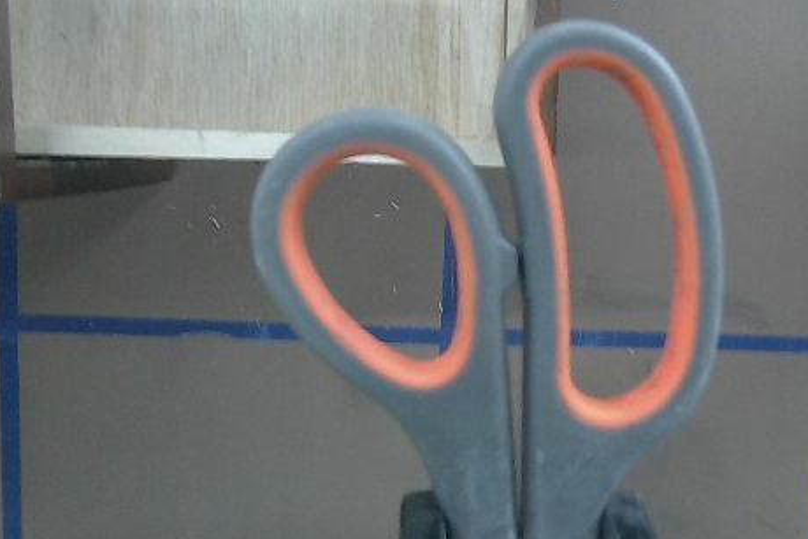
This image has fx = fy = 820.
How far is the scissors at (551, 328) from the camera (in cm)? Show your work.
Actual size: about 6.8 cm
Endpoints: (396, 417), (721, 232)
Size in pixels = sqrt((721 - 396)^2 + (417 - 232)^2) = 374 px
Depth = focal length * actual size / size in pixels = 820 * 6.8 / 374 = 14.9 cm
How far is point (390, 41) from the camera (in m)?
0.325
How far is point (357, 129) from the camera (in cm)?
14.5
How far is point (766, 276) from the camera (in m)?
0.485
